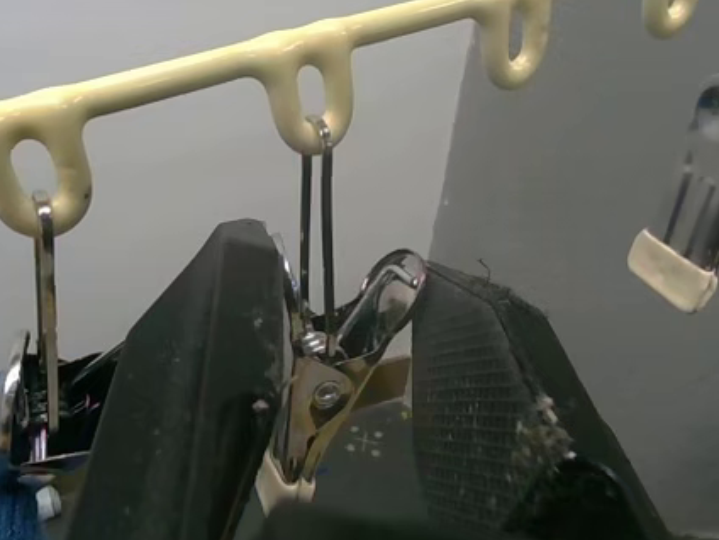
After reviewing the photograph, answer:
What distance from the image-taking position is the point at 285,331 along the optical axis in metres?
0.08

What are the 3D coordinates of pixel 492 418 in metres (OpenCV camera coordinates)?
(0.014, 0.016, 0.077)

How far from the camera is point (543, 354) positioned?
0.08 metres

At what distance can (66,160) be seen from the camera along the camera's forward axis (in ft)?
0.33

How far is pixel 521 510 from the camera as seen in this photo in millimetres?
70

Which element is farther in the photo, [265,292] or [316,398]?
[316,398]

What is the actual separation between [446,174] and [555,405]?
94.6cm

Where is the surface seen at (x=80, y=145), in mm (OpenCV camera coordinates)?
(-44, -19, 100)

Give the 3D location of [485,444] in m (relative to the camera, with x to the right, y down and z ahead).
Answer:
(0.014, 0.019, 0.077)

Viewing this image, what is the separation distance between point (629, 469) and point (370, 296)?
0.05 m

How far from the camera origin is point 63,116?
0.10m

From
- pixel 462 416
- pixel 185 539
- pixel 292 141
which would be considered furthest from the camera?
pixel 292 141

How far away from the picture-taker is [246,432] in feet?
0.22

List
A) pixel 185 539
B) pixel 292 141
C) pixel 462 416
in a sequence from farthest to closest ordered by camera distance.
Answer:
1. pixel 292 141
2. pixel 462 416
3. pixel 185 539

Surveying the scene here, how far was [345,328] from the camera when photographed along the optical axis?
11.0 cm

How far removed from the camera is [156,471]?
2.39 inches

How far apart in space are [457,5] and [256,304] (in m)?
0.09

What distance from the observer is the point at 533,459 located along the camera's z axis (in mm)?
70

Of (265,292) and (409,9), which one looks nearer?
(265,292)

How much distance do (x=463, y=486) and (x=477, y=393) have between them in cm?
1.1

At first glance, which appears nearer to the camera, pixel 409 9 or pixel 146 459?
pixel 146 459

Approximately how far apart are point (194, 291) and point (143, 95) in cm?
4.2
